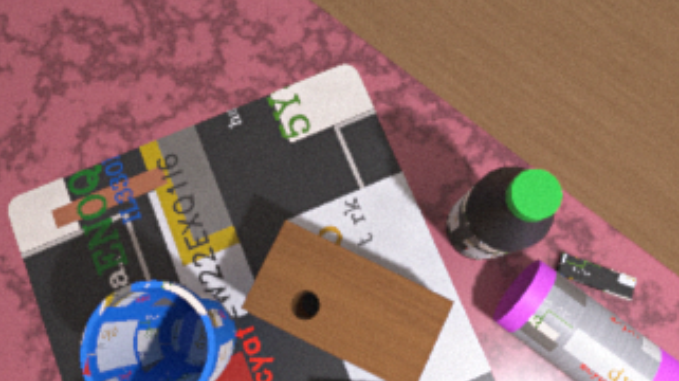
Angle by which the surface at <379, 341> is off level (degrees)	0
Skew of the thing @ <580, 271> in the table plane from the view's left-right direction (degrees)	20
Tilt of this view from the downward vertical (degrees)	11
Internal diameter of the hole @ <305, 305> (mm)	23
